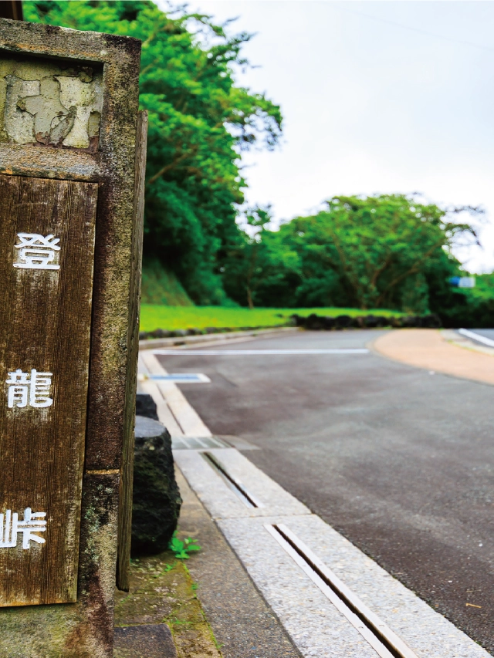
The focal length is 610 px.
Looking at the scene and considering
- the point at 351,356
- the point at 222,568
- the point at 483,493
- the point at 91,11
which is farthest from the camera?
the point at 91,11

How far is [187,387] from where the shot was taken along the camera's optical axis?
9523 mm

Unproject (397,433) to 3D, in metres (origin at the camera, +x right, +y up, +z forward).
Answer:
(1.62, -1.12, 6.59)

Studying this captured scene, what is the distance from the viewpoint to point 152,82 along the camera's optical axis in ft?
65.1

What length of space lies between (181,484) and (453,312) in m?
36.1

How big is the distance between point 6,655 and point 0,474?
57 centimetres

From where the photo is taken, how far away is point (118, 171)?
2.00m

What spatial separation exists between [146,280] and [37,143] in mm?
24664

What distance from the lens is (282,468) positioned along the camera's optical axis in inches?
210

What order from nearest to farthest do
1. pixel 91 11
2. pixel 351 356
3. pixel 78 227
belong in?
pixel 78 227
pixel 351 356
pixel 91 11

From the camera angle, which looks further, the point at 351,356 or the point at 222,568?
the point at 351,356

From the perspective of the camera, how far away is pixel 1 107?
197 centimetres

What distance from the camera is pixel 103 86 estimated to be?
201cm

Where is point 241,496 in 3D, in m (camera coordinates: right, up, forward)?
(-0.04, -1.24, 4.54)

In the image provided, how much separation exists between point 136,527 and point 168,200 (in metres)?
21.5

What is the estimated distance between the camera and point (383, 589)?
301 centimetres

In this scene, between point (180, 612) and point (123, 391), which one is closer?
point (123, 391)

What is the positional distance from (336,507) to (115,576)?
247 centimetres

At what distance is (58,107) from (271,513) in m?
2.99

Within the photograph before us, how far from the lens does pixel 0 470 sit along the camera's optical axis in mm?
1899

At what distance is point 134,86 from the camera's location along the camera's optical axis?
79.7 inches

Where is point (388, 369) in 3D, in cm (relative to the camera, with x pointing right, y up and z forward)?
(266, -75, 1149)

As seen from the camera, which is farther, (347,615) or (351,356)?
(351,356)
